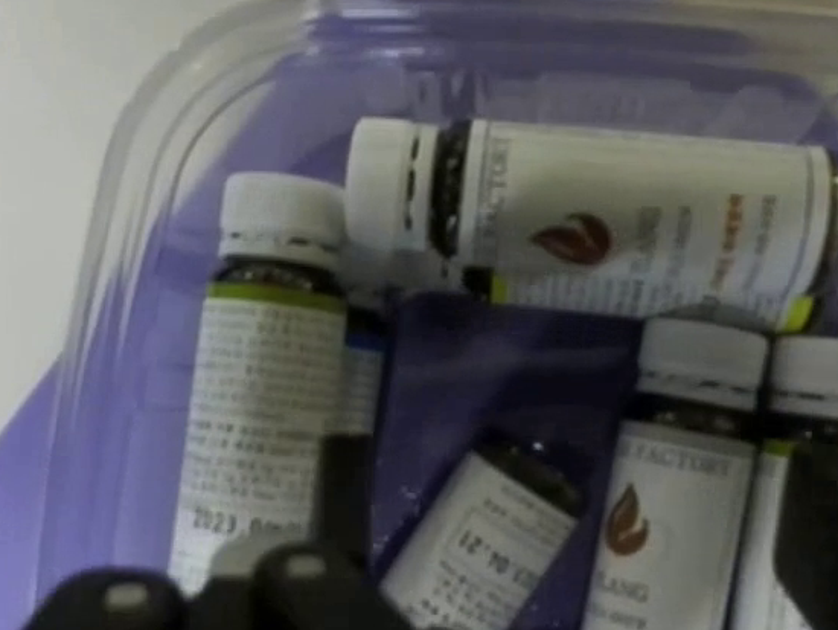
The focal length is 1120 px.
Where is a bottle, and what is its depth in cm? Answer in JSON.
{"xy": [681, 467], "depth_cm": 19.3}
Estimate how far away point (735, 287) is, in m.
0.183
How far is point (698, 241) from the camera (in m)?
0.179
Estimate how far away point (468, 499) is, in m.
0.197
